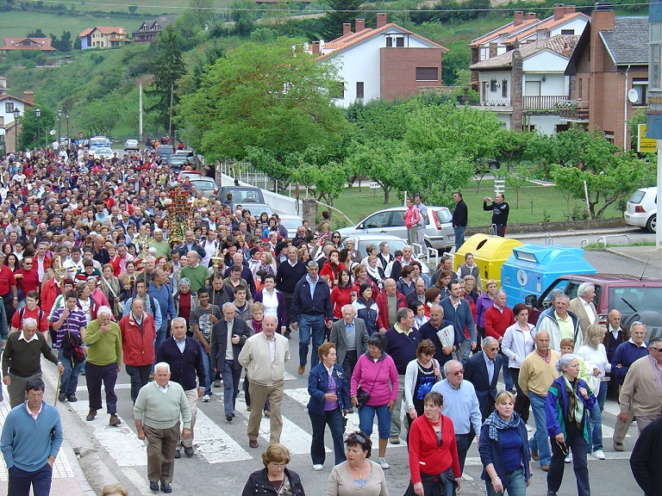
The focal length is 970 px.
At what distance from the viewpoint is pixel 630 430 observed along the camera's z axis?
40.3 feet

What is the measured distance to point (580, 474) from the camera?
9.31 m

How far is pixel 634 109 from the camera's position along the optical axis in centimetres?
5369

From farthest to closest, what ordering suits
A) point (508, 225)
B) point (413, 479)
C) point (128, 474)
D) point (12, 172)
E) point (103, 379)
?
point (12, 172), point (508, 225), point (103, 379), point (128, 474), point (413, 479)

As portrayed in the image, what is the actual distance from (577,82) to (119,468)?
52648 mm

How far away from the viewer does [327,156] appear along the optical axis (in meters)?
41.3

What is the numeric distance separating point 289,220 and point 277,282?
33.3 ft

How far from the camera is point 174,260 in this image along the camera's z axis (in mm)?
17781

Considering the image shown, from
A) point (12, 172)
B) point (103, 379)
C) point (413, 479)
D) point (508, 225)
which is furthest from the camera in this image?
point (12, 172)

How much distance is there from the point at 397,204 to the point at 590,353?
30504 millimetres

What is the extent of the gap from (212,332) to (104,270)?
3951 mm

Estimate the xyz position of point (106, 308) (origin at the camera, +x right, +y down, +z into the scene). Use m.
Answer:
(-2.86, 0.77, 12.39)

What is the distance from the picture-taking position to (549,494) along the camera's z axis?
375 inches

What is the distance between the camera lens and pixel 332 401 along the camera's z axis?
1033 cm

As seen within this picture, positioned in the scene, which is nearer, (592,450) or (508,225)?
(592,450)

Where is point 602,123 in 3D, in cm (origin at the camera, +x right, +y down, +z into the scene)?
(1589, -728, 5678)

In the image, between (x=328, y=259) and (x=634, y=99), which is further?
(x=634, y=99)

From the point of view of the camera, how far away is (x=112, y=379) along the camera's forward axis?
41.2ft

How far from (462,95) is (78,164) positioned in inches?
1350

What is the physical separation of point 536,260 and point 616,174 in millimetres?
16164

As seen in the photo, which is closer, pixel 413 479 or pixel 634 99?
pixel 413 479

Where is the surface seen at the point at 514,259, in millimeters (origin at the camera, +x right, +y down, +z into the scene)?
(3353, 213, 17797)

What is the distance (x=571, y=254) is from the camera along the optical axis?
17.1 meters
